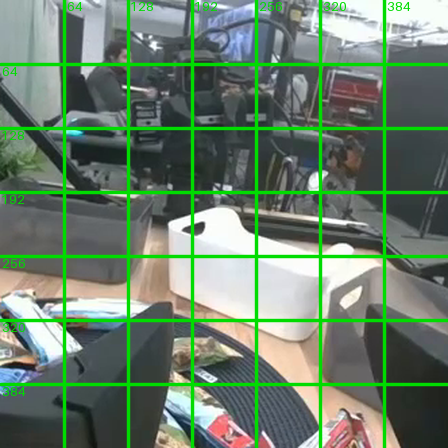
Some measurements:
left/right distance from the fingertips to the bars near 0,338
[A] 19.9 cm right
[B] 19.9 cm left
B
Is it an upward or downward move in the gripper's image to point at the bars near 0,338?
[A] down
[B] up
A
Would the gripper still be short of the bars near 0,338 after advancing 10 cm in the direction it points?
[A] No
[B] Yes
B
